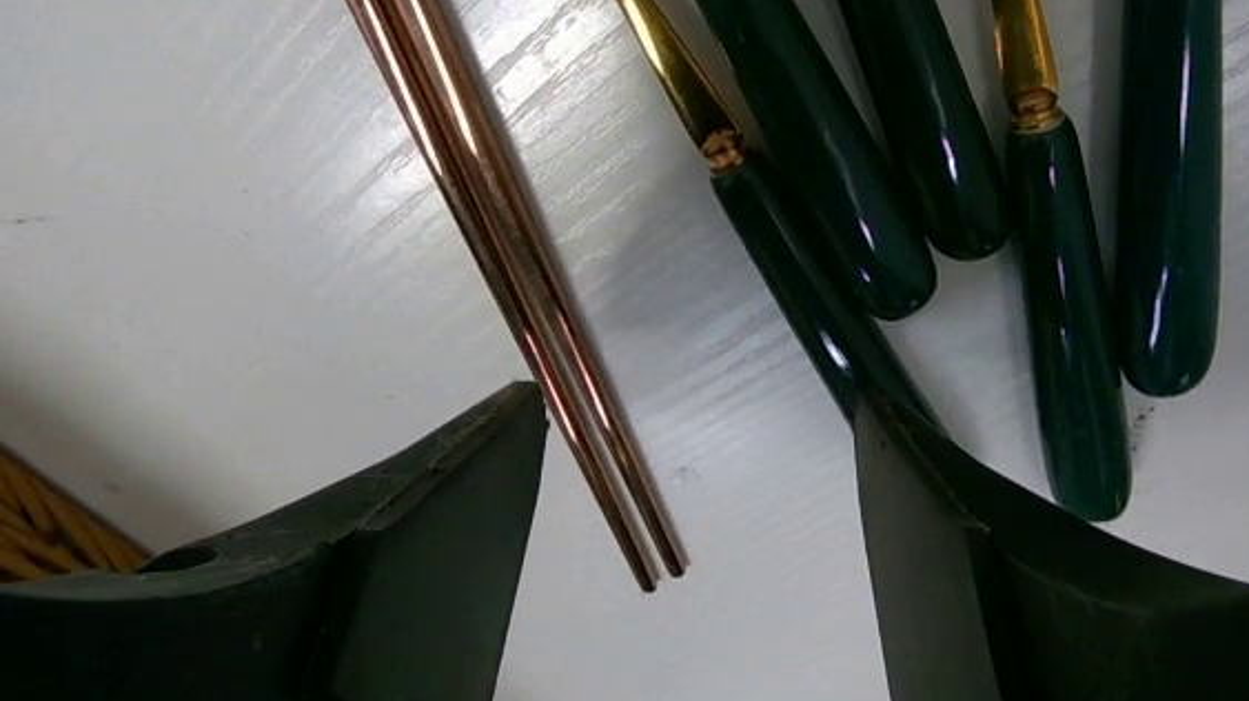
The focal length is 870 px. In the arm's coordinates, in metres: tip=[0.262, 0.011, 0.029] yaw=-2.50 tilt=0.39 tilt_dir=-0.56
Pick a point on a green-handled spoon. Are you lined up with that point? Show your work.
Green-handled spoon: pixel (1170, 98)
Going straight down, the gripper lands at: (714, 345)
Offset right in the image: about 0.068 m
Offset up in the image: about 0.053 m
Image right, in the arm's axes = (cos(yaw), sin(yaw)) = (cos(-2.50), sin(-2.50)) = (-0.801, -0.598)
Image up, in the arm's axes = (-sin(yaw), cos(yaw)) = (0.598, -0.801)
Move = offset right * image right + offset up * image up = 0.068 * (-0.801, -0.598) + 0.053 * (0.598, -0.801) = (-0.023, -0.083) m
New position = tip + move = (0.262, 0.011) + (-0.023, -0.083) = (0.239, -0.072) m
Distance to move = sqrt((-0.023)^2 + (-0.083)^2) = 0.086 m
Lined up (within 0.02 m)? 0.086 >= 0.02, so no
